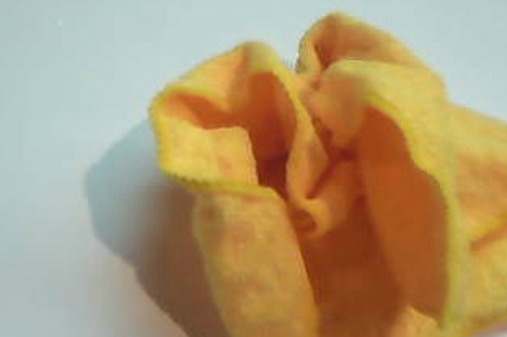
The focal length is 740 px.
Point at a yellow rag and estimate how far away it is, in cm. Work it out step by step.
Pixel: (379, 218)
Edge pixels: (366, 24), (475, 331)
Span in pixels = sqrt((475 - 366)^2 + (331 - 24)^2) = 326 px
True span ≈ 13.1 cm
Distance from the camera = focal length * true span / span in pixels = 740 * 13.1 / 326 = 29.7 cm
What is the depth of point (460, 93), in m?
0.388
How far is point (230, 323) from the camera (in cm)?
25.3
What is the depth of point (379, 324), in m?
0.283
